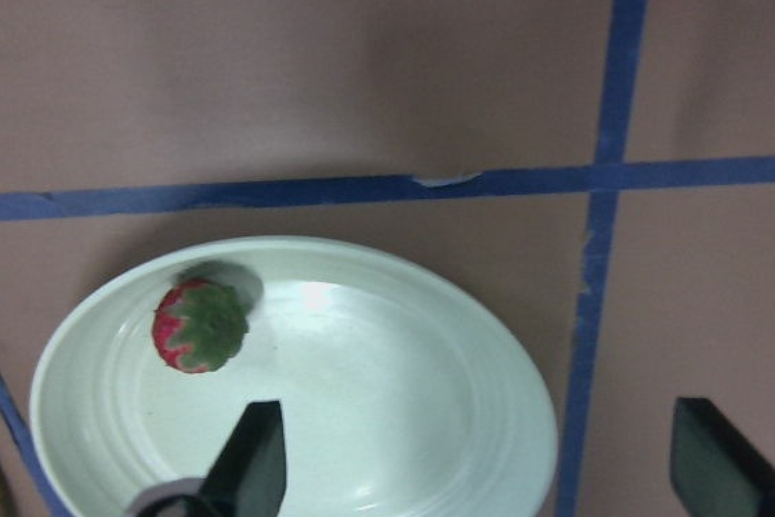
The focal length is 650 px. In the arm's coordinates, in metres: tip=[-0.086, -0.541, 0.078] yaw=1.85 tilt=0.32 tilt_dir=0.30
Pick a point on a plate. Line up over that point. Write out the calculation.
Plate: pixel (420, 426)
Spot straight below the gripper: (466, 293)
Offset right in the picture ≈ -0.018 m
Offset up in the picture ≈ -0.078 m
Picture right, in the arm's axes = (cos(yaw), sin(yaw)) = (cos(1.85), sin(1.85)) = (-0.276, 0.961)
Picture up, in the arm's axes = (-sin(yaw), cos(yaw)) = (-0.961, -0.276)
Move = offset right × picture right + offset up × picture up = -0.018 × (-0.276, 0.961) + (-0.078) × (-0.961, -0.276) = (0.080, 0.004) m
Goal = tip + move = (-0.086, -0.541) + (0.080, 0.004) = (-0.006, -0.537) m
Distance to move = √(0.080² + 0.004²) = 0.080 m
Lined up to begin with (within 0.02 m)? 0.080 ≥ 0.02, so no
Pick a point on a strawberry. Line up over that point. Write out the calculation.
Strawberry: pixel (199, 329)
Spot straight below the gripper: (466, 293)
Offset right in the picture ≈ -0.087 m
Offset up in the picture ≈ -0.009 m
Picture right, in the arm's axes = (cos(yaw), sin(yaw)) = (cos(1.85), sin(1.85)) = (-0.276, 0.961)
Picture up, in the arm's axes = (-sin(yaw), cos(yaw)) = (-0.961, -0.276)
Move = offset right × picture right + offset up × picture up = -0.087 × (-0.276, 0.961) + (-0.009) × (-0.961, -0.276) = (0.033, -0.081) m
Goal = tip + move = (-0.086, -0.541) + (0.033, -0.081) = (-0.053, -0.622) m
Distance to move = √(0.033² + (-0.081)²) = 0.087 m
Lined up to begin with (within 0.02 m)? 0.087 ≥ 0.02, so no
